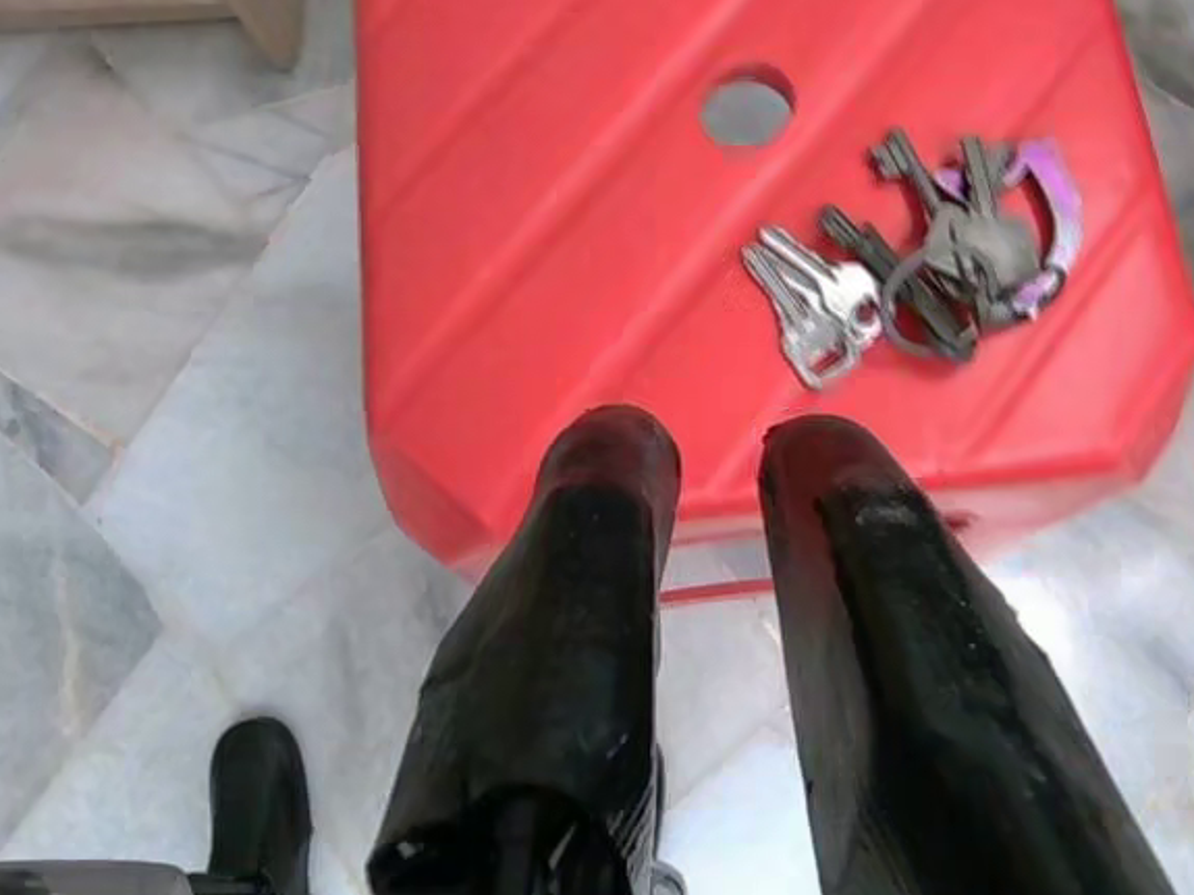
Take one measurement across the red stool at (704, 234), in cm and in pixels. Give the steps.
Physical size ≈ 25.1 cm
Endpoints: (364, 243), (1172, 222)
Size in pixels = √((1172 − 364)² + (243 − 222)²) = 808 px
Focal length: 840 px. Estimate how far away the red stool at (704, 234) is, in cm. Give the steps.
Distance = focal length × physical size / size in pixels = 840 × 25.1 / 808 = 26.1 cm
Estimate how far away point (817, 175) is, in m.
0.261
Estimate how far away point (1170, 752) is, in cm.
61.9
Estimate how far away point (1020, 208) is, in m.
0.255
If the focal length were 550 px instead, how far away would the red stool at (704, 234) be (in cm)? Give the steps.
Distance = focal length × physical size / size in pixels = 550 × 25.1 / 808 = 17.1 cm
